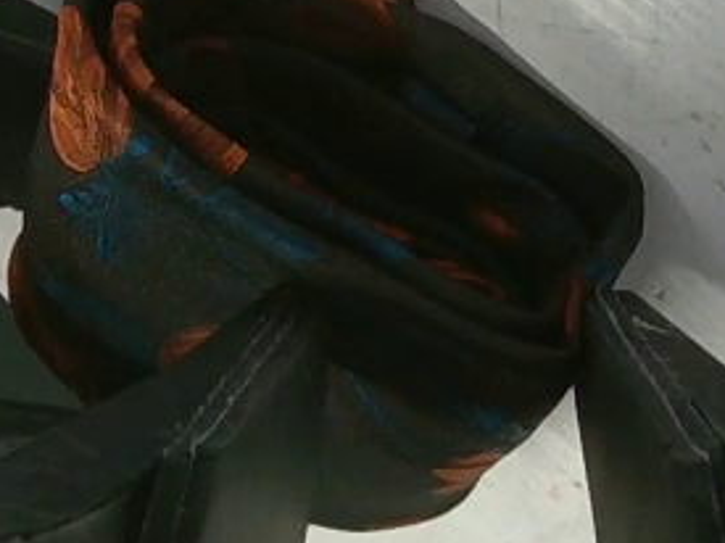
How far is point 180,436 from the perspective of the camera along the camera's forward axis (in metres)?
0.090

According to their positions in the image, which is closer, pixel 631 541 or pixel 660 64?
pixel 631 541

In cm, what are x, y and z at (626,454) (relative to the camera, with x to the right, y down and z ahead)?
(2.8, 1.9, 11.3)

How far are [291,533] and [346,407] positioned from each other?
0.76 inches

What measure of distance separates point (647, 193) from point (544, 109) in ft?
0.068

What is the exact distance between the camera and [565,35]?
0.486 feet

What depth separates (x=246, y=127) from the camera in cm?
15.5

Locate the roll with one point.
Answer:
[328,185]

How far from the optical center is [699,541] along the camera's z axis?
0.265ft

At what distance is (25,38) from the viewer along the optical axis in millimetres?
184

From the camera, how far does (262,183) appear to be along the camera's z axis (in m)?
0.134

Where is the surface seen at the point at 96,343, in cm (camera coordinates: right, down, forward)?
(-4.0, 1.0, 16.2)

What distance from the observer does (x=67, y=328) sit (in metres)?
0.164

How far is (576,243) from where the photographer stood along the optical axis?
0.491 feet

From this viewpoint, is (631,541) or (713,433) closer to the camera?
(713,433)

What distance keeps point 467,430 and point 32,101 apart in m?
0.105

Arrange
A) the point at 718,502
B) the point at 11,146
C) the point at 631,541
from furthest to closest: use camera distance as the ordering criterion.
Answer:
1. the point at 11,146
2. the point at 631,541
3. the point at 718,502

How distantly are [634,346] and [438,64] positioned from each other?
0.191 feet
